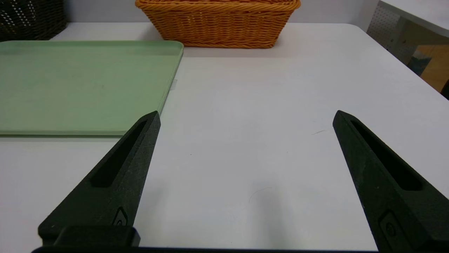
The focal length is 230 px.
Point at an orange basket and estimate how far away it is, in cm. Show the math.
Location: (240, 24)
Edges: (153, 24), (285, 24)
Span in the image = 285 - 153 = 132 px
True span ≈ 24.1 cm
Distance from the camera = focal length · true span / span in the image = 230 · 24.1 / 132 = 42.0 cm
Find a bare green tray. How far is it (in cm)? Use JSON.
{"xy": [81, 87], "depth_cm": 33.8}
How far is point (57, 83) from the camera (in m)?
0.34
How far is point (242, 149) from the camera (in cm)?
24.9
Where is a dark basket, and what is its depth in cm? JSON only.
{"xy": [33, 19], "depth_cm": 44.8}
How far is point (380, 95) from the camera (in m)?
0.33
